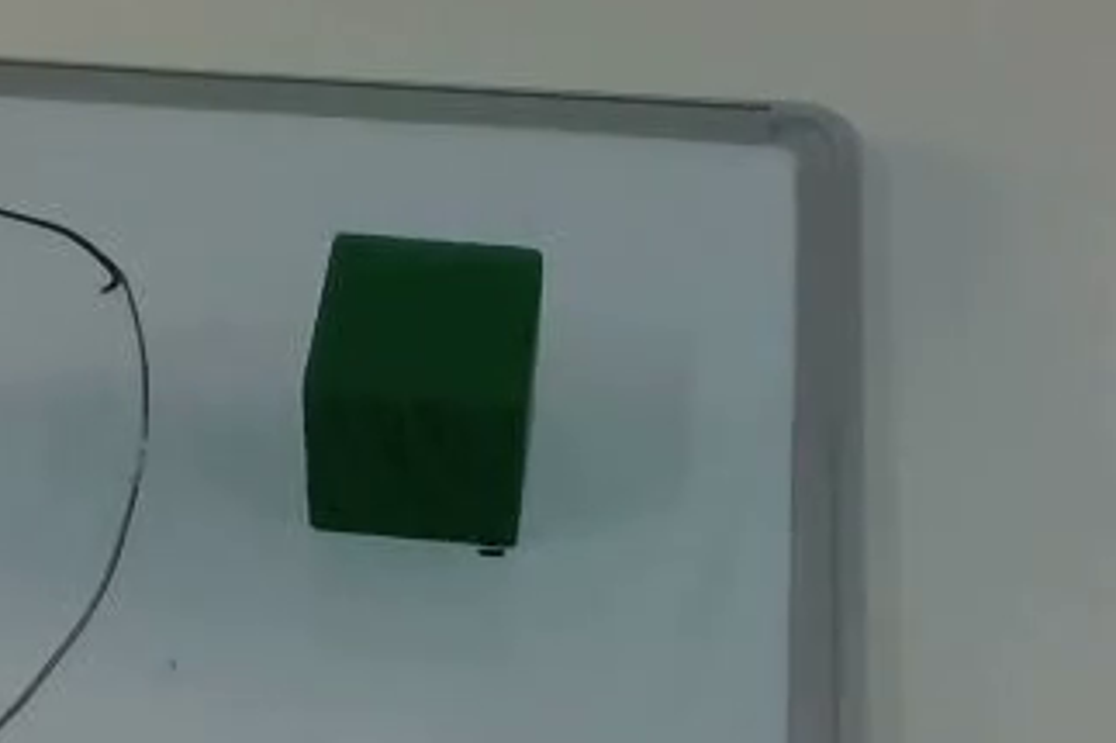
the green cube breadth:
5.0 cm
